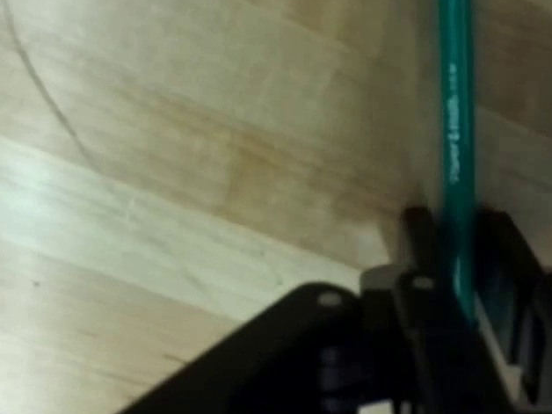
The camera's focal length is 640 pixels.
Q1. If I'm looking through this camera, how far away is the point at (297, 280), in centimetres?
A1. About 17.2 centimeters from the camera.

Q2. What is the depth value of the green pen located at (455, 46), in centimetres?
A2. Estimated at 13.9 centimeters.

Q3. The point at (432, 393) is it farther from camera than the point at (357, 124)? Write 1 for yes and 0 for no.
A3. 0

Q4. What's the straight distance from the green pen located at (455, 46) over to the point at (166, 219), in centimetres?
A4. They're about 8.2 centimeters apart.

Q5. What is the distance between the camera and the point at (54, 269), in centimetres?
A5. Somewhere near 17.2 centimeters.

Q6. Has the point at (166, 219) got more than 20 centimeters of space between it and the camera? Write 1 for yes and 0 for no.
A6. 0

